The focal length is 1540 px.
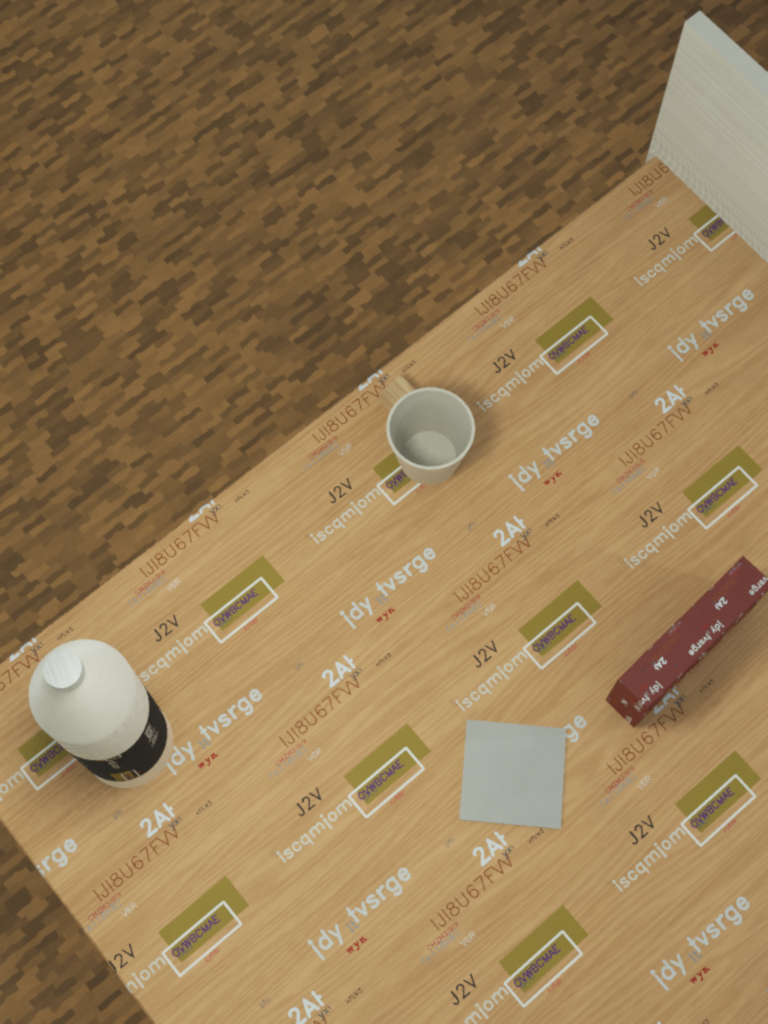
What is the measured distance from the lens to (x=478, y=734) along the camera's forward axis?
1.491m

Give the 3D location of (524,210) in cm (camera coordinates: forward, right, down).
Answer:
(273.8, 25.0, -53.7)

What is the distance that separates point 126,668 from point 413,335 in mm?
1476

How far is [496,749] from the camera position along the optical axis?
148.6 cm

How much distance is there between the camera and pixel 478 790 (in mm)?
1473

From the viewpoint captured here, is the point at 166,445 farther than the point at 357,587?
Yes

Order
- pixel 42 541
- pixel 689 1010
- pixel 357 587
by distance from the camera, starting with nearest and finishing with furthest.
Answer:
pixel 689 1010 < pixel 357 587 < pixel 42 541

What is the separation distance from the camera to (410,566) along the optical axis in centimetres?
155.0

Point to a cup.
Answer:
(430,433)

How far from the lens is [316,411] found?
2.614m

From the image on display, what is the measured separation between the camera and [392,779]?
148.0 centimetres

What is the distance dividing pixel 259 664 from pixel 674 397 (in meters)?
0.514

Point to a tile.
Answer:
(513,774)

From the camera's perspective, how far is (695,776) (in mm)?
1479

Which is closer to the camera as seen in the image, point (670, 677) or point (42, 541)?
point (670, 677)

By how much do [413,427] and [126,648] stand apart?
36.6cm

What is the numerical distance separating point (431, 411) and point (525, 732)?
33.6cm

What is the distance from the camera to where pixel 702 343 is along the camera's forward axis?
1.629 meters

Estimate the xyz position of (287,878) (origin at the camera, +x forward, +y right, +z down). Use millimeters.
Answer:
(1450, -91, 346)
